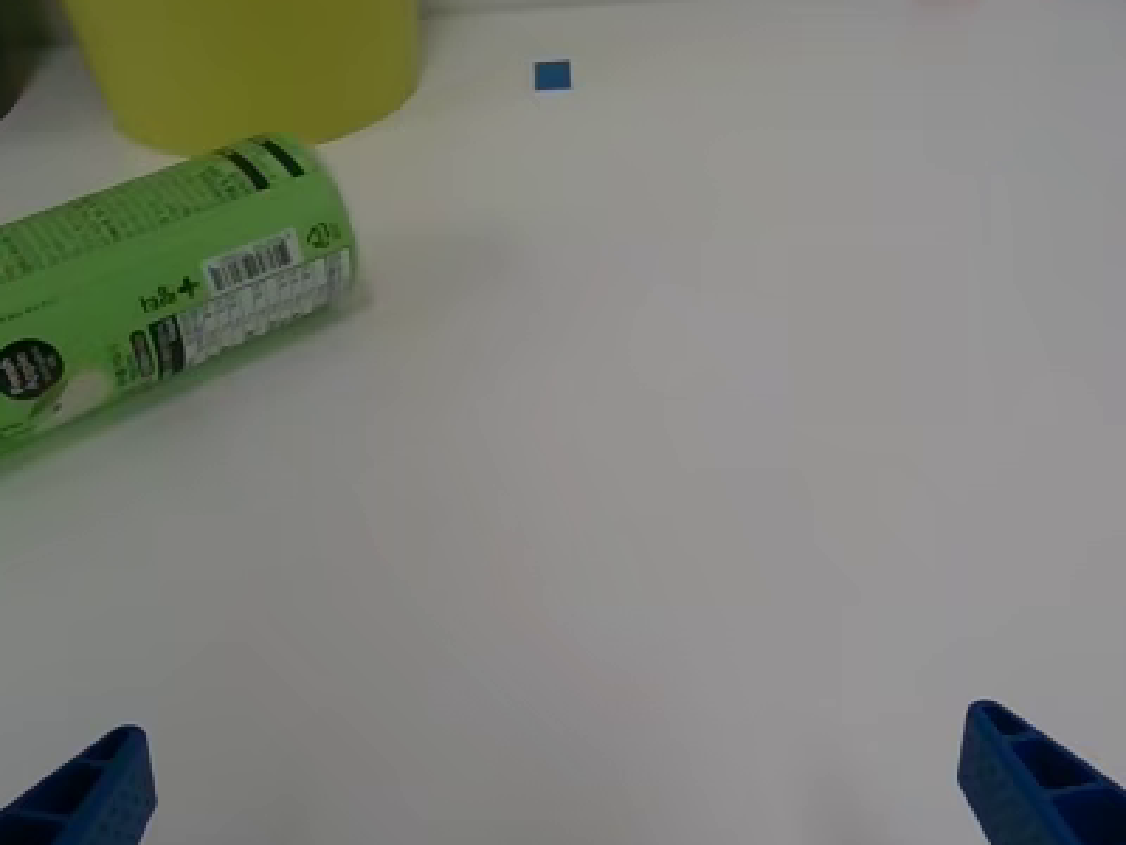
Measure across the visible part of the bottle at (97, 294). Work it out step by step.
Actual size ≈ 6.3 cm
Edge pixels: (65, 204), (134, 394)
Apparent size = √((134 - 65)² + (394 - 204)²) = 202 px
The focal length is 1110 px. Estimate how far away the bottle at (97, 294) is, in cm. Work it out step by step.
Distance = focal length · actual size / apparent size = 1110 · 6.3 / 202 = 34.6 cm
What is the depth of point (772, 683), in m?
0.27
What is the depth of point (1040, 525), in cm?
30.9
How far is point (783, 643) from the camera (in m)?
0.28
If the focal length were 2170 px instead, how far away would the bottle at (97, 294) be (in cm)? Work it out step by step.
Distance = focal length · actual size / apparent size = 2170 · 6.3 / 202 = 67.7 cm
